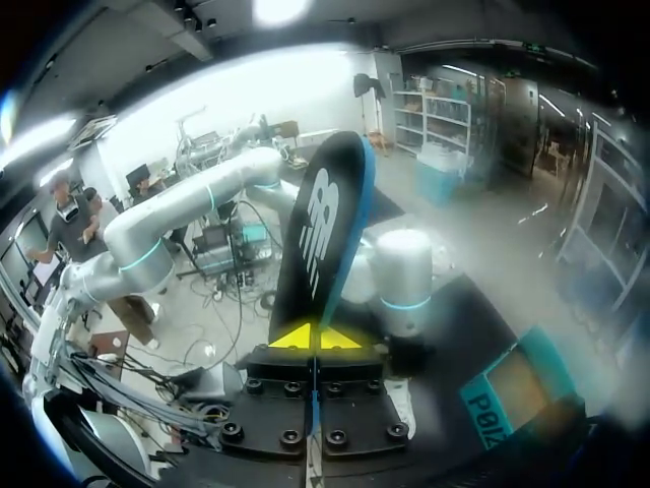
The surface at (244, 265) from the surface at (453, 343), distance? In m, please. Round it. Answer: 1.93 m
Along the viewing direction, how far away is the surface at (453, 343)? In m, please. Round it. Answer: 0.54 m
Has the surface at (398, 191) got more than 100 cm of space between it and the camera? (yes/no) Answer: yes
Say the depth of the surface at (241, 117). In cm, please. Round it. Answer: 353 cm
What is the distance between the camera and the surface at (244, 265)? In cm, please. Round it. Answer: 206 cm
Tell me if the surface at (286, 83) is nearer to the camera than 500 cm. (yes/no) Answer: yes
